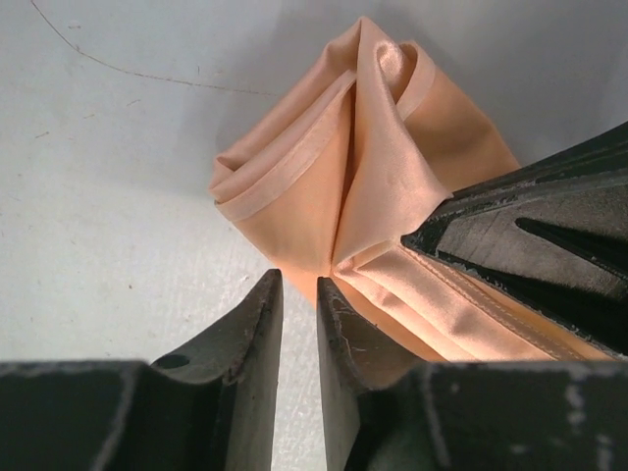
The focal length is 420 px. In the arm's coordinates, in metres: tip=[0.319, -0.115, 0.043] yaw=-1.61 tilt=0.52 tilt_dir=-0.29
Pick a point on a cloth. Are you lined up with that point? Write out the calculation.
Cloth: pixel (375, 139)
Spot straight below the gripper: (293, 277)
Error right in the picture ≈ 0.026 m
Error up in the picture ≈ 0.051 m
Picture right, in the arm's axes = (cos(yaw), sin(yaw)) = (cos(-1.61), sin(-1.61)) = (-0.039, -0.999)
Picture up, in the arm's axes = (-sin(yaw), cos(yaw)) = (0.999, -0.039)
Move = error right × picture right + error up × picture up = 0.026 × (-0.039, -0.999) + 0.051 × (0.999, -0.039) = (0.050, -0.028) m
Target = tip + move = (0.319, -0.115) + (0.050, -0.028) = (0.369, -0.143) m
Length of the move = √(0.050² + (-0.028)²) = 0.057 m
Lined up (within 0.02 m)? 0.057 ≥ 0.02, so no
